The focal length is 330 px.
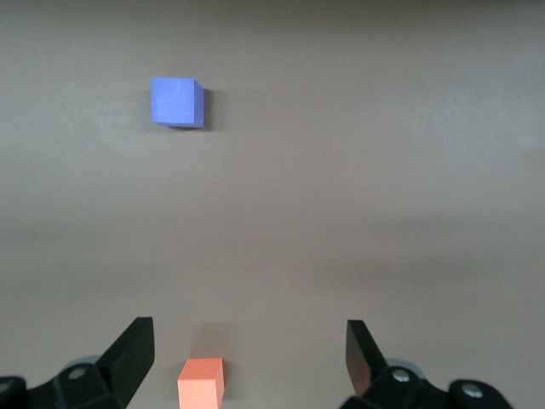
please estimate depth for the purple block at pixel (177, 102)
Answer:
448 mm
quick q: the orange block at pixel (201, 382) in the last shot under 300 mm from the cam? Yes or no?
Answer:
no
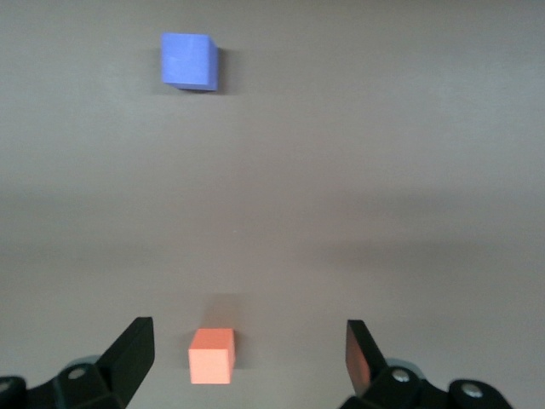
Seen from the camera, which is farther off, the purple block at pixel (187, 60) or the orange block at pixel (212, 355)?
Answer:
the orange block
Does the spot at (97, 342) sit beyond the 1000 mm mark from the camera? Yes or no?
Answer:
no
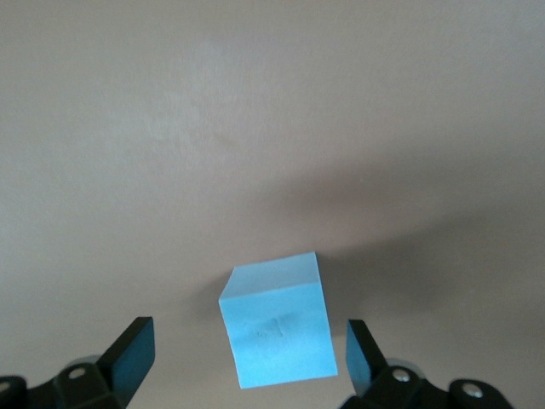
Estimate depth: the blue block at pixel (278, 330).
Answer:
180 mm
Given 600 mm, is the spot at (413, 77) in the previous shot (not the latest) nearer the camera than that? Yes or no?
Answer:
yes
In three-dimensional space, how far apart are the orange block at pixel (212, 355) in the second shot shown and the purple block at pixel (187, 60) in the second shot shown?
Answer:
437 mm
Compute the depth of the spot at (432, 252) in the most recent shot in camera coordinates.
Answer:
238 mm
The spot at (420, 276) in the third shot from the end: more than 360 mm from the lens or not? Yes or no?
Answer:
yes
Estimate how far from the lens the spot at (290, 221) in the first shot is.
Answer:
535 mm
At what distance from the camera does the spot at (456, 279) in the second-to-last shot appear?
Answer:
542 mm
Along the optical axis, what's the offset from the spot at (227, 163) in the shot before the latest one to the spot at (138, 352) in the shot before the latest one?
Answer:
-372 mm
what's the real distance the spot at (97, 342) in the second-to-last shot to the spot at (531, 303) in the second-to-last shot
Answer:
751 mm
